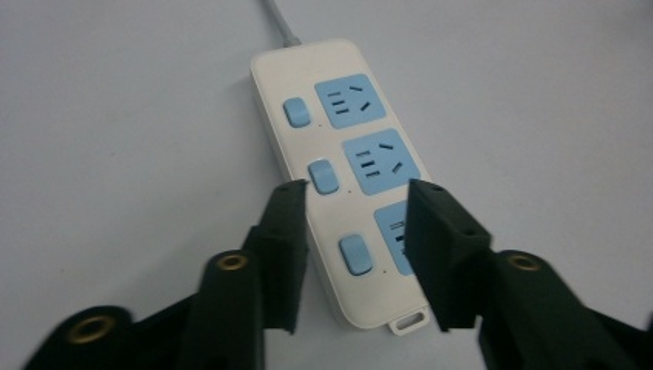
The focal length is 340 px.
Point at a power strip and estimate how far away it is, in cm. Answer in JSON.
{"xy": [339, 139], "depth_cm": 18.4}
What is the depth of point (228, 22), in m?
0.252
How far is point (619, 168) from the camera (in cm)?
23.5
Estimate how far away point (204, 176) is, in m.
0.197
